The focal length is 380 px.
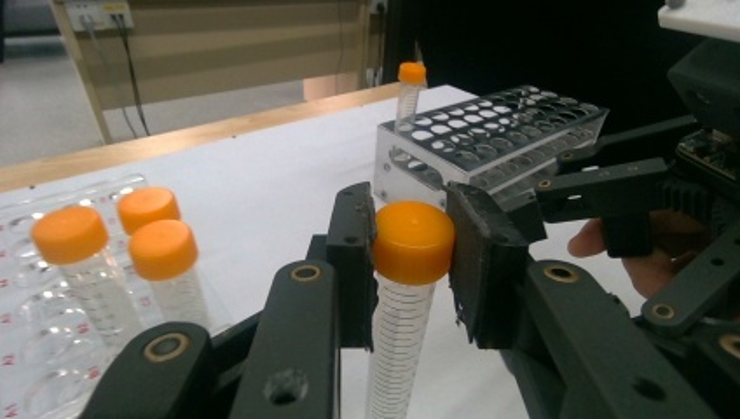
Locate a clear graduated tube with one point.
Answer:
(398, 341)

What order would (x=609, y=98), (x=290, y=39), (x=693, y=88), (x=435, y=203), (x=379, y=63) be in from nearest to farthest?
(x=693, y=88), (x=435, y=203), (x=609, y=98), (x=290, y=39), (x=379, y=63)

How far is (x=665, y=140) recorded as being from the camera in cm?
17.2

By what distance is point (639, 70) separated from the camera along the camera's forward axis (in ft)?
3.010

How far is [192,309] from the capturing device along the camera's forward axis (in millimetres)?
148

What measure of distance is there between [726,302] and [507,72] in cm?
128.5

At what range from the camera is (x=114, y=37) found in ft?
4.107

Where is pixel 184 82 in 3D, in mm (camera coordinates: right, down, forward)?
(-715, -487, 1452)

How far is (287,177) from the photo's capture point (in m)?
0.396

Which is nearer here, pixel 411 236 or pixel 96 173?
pixel 411 236

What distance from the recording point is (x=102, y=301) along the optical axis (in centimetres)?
14.8

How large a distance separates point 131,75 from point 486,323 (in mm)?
1584

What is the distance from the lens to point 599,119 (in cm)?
39.8

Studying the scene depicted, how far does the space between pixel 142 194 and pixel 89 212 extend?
0.73 inches

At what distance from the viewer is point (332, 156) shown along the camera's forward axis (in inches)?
17.20

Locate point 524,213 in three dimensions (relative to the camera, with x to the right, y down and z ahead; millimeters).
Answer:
(74, 2, 182)

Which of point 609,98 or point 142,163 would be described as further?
point 609,98

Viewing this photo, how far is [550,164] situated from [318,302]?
36.8cm
